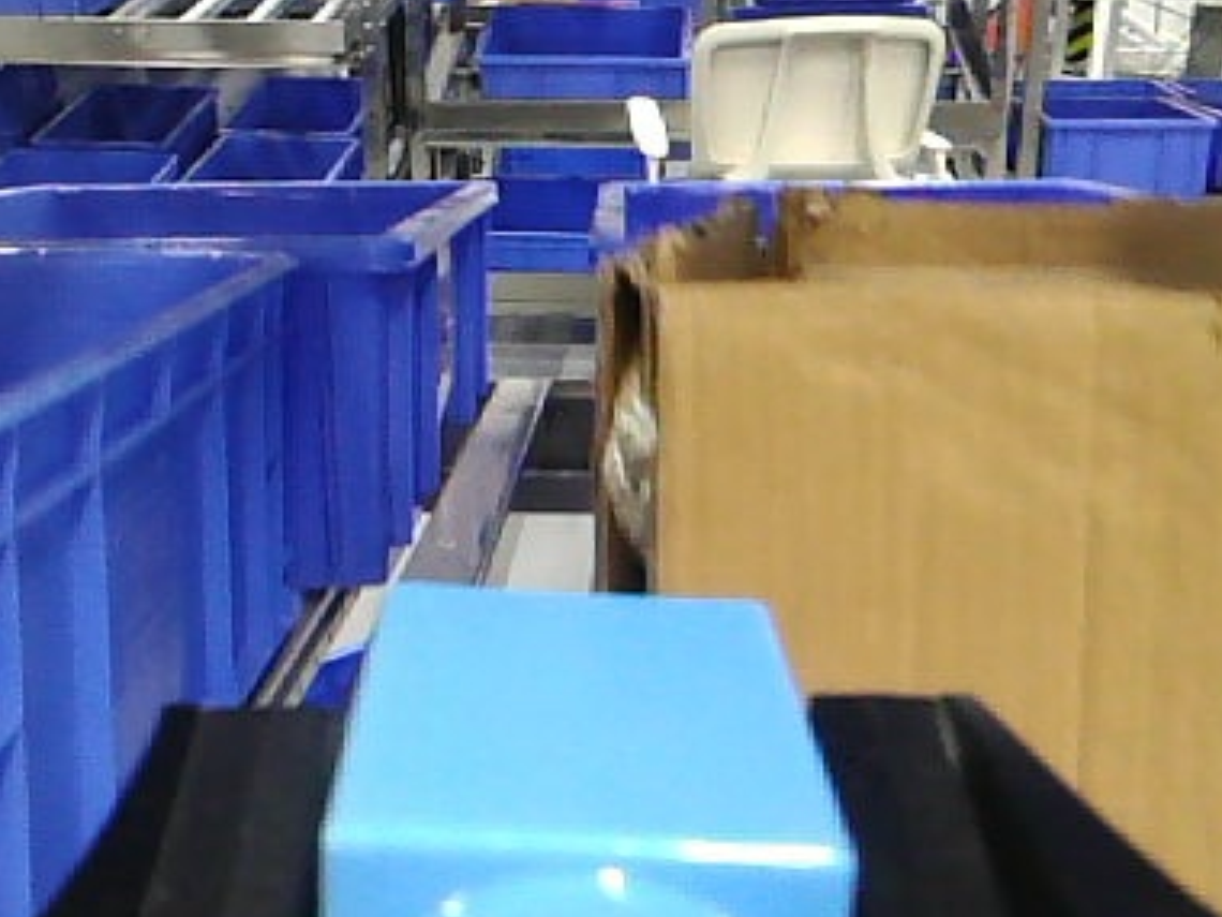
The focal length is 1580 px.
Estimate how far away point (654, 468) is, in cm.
41.5
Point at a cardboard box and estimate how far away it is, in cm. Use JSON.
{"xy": [1217, 484], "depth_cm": 38.5}
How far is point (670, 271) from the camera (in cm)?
43.3
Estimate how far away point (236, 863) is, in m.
0.094
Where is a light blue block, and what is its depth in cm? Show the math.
Location: (586, 857)
Edge pixels: (323, 897), (850, 897)
Apparent span = 850 - 323 = 527 px
Real span ≈ 2.9 cm
Depth = focal length × real span / apparent span = 1580 × 2.9 / 527 = 8.7 cm
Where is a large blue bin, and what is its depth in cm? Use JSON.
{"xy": [364, 339], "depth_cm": 73.7}
